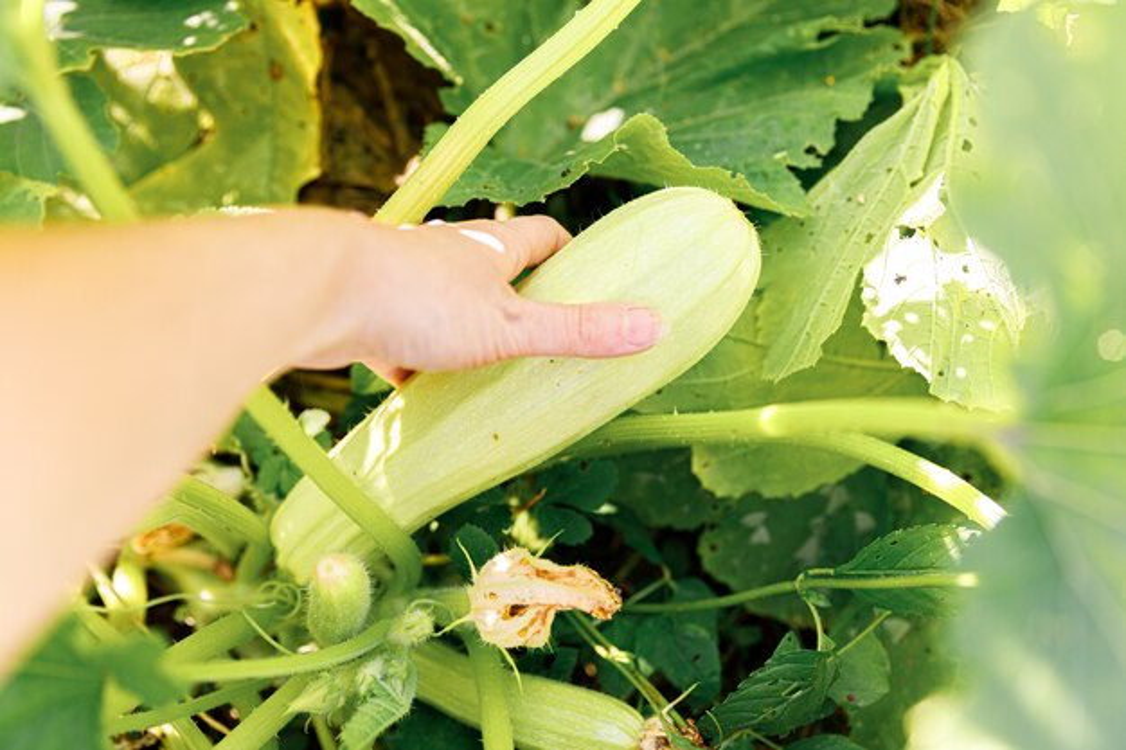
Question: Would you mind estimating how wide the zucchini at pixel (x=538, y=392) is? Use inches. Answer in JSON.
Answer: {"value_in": 2.8}

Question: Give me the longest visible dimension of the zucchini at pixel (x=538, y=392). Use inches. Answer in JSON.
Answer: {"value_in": 10.0}

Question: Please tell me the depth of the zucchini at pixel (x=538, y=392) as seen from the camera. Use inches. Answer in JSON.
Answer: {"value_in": 32.8}

